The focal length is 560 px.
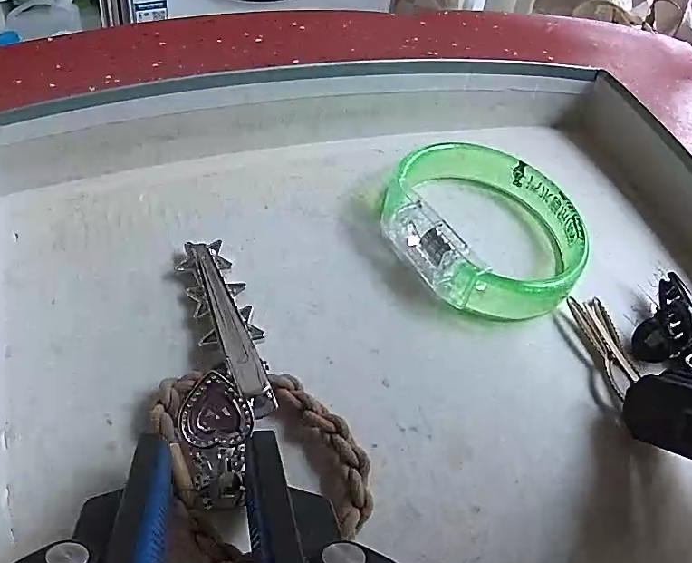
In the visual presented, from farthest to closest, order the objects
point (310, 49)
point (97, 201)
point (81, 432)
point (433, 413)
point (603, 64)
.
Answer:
1. point (603, 64)
2. point (310, 49)
3. point (97, 201)
4. point (433, 413)
5. point (81, 432)

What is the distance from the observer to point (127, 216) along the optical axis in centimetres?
17.8

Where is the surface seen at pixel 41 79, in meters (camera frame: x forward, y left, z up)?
(0.235, 0.146, 0.104)

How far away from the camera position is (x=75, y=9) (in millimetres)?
939

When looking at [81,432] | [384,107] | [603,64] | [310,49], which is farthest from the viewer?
[603,64]

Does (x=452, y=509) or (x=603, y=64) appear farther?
(x=603, y=64)

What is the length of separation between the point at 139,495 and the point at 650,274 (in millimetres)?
206

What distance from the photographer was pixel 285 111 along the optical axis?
0.662 ft

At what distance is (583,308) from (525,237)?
0.119 ft

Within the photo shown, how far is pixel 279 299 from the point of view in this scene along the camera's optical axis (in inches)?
6.52

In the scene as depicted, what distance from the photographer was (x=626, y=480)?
148mm

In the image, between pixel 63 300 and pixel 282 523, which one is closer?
pixel 282 523

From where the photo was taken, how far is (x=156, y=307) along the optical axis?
15.7 cm

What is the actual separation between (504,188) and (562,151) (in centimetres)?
6.1

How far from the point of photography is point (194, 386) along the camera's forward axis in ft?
0.448

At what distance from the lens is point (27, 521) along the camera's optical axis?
0.110 meters

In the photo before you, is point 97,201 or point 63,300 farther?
point 97,201

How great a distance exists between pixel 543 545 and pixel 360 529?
0.052m

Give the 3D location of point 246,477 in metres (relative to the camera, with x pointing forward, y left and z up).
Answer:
(0.109, 0.019, -0.040)

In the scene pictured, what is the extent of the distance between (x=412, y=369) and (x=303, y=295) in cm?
3.9

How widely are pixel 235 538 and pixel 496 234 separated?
0.454 ft

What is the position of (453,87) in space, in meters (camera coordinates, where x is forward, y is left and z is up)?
(0.226, -0.049, 0.081)

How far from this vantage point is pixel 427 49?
0.304 meters
